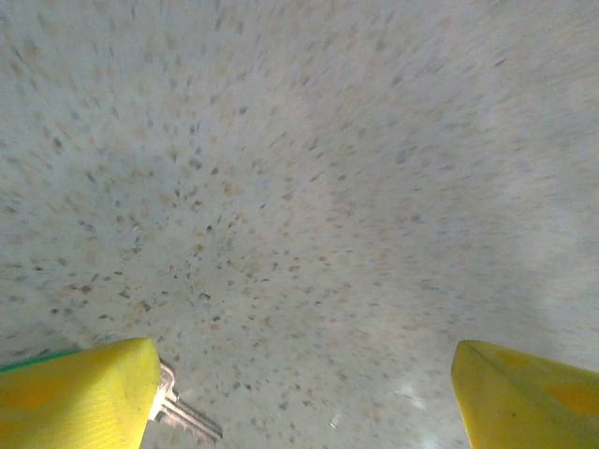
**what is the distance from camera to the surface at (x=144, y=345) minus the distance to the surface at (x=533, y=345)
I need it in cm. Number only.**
-15.3

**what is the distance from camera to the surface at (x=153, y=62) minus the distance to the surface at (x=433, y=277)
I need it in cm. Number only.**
-6.8

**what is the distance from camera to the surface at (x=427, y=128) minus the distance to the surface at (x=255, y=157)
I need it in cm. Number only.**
3.6

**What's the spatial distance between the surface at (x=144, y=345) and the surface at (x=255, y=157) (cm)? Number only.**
8.5

